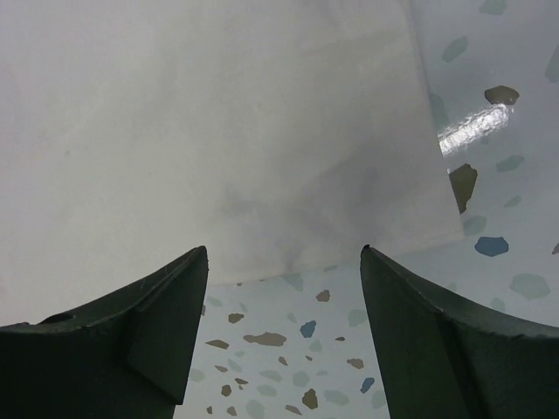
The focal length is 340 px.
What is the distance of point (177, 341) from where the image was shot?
108mm

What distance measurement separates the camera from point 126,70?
0.619 ft

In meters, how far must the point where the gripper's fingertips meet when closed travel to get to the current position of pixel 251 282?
0.081

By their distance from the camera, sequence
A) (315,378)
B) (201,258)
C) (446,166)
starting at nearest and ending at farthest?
(201,258)
(446,166)
(315,378)

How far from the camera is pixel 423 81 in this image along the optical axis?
157 millimetres

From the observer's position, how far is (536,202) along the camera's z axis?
0.539 ft

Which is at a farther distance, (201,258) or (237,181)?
(237,181)

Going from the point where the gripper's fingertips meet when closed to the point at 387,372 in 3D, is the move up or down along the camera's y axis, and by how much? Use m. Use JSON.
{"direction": "down", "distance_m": 0.033}

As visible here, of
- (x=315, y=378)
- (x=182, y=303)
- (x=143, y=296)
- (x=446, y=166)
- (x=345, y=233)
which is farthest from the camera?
(x=315, y=378)

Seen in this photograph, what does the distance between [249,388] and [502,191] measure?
0.719 ft

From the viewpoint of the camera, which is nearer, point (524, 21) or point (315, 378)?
point (524, 21)

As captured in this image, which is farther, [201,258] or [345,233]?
[345,233]

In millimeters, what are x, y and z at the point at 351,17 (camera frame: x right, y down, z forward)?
(29, -89, 154)

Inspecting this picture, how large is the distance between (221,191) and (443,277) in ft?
0.444

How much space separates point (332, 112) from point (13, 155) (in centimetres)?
21.8

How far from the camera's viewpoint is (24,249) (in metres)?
0.264

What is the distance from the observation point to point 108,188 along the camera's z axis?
22.2 cm

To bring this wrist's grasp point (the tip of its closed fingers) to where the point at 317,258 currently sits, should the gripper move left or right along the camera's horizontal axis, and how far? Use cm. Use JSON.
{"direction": "right", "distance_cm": 2.0}

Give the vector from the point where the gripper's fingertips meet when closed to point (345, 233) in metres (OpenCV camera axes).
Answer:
(0.035, -0.007, 0.045)

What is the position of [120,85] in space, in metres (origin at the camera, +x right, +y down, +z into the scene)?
(-0.094, -0.074, 0.193)

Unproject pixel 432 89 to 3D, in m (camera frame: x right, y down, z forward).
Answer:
(0.067, -0.058, 0.157)

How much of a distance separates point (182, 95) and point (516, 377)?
186mm

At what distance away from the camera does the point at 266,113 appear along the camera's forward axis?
179 mm

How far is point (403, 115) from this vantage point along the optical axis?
16.4 cm

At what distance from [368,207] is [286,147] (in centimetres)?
5.5

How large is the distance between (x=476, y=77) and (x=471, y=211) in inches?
2.53

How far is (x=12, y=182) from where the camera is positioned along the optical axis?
0.241 meters
